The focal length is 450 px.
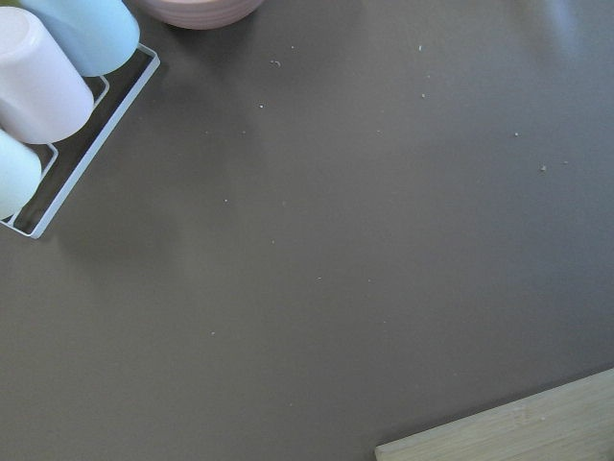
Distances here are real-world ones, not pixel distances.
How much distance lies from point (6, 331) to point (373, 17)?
1.639ft

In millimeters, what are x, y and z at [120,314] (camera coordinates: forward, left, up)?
(426, 178, -78)

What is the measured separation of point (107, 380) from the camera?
41.3cm

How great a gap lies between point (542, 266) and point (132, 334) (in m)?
0.419

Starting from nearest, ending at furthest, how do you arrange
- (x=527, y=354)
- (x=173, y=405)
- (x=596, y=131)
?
(x=173, y=405), (x=527, y=354), (x=596, y=131)

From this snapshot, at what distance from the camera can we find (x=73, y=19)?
1.098ft

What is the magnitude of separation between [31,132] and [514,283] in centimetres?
46.8

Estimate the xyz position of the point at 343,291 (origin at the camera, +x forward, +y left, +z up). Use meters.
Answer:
(0.447, -0.037, -0.058)

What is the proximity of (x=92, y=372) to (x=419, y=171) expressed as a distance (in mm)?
380

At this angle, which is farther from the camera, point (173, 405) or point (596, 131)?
point (596, 131)

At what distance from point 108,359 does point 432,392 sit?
31.0 cm

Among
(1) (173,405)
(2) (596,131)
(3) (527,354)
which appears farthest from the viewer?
(2) (596,131)

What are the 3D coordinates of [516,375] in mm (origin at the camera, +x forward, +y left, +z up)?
(445, -209, -142)

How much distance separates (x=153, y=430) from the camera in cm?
40.8

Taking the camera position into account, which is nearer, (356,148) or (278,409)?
(278,409)

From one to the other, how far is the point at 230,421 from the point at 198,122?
0.981ft

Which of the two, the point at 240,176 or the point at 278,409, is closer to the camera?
the point at 278,409

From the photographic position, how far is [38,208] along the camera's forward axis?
43.7 centimetres

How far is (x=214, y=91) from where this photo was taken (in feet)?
1.562

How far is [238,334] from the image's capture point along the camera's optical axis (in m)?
0.431

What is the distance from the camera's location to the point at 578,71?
1.692 feet

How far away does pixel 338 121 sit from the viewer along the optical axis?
48.1cm

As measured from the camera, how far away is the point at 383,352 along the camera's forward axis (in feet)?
1.439
